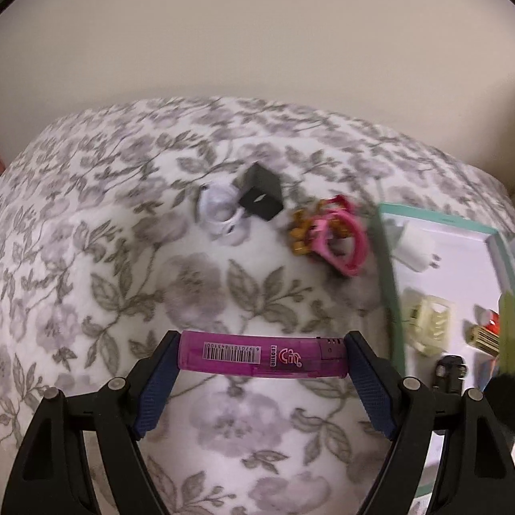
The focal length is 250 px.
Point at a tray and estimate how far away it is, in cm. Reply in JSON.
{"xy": [470, 266], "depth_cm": 23.7}
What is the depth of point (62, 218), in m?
0.257
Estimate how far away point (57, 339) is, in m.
0.184
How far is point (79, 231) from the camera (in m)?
0.246
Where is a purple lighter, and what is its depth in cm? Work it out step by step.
Pixel: (254, 356)
Edges: (262, 377), (264, 336)
Apparent size = sqrt((264 - 262)**2 + (377 - 336)**2) = 41 px
Actual size ~ 1.8 cm
Distance = focal length * actual size / apparent size = 250 * 1.8 / 41 = 11.0 cm
